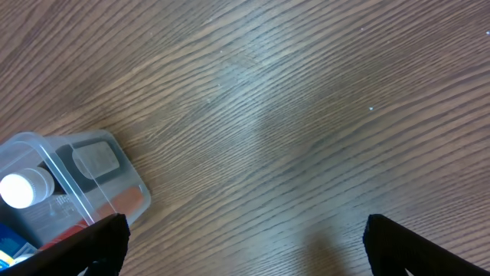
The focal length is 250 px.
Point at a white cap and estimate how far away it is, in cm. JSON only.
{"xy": [26, 185], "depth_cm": 19.6}
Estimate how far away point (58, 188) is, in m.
0.221
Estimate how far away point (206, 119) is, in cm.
28.2
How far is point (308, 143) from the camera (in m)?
0.268
